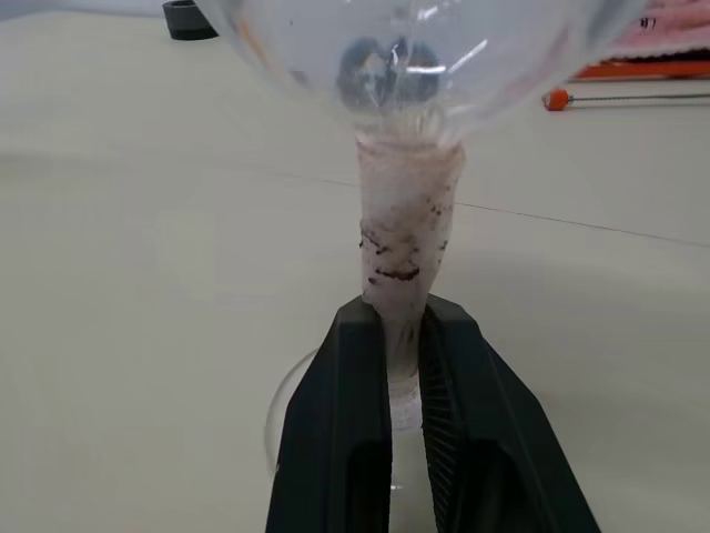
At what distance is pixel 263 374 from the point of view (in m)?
0.14

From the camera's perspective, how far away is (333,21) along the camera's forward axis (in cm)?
7.2

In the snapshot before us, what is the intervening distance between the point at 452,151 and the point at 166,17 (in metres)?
0.56

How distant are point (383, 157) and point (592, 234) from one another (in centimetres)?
15.8

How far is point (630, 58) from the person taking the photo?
335 mm

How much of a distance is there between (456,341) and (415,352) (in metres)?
0.02

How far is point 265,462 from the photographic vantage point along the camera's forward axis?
0.12 m

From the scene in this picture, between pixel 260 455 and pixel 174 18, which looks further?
pixel 174 18

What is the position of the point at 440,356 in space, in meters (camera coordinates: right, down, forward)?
(0.015, 0.015, 0.072)

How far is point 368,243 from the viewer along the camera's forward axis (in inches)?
2.94

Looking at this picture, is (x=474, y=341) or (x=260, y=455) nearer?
(x=474, y=341)

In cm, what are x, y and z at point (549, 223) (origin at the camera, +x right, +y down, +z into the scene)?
(9.1, -1.9, 19.6)

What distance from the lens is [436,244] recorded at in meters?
0.07

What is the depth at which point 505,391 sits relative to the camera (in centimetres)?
6.6

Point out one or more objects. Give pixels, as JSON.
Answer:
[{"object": "bowl", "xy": [412, 51]}]

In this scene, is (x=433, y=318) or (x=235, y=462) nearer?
(x=433, y=318)

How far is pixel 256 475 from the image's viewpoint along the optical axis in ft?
0.36
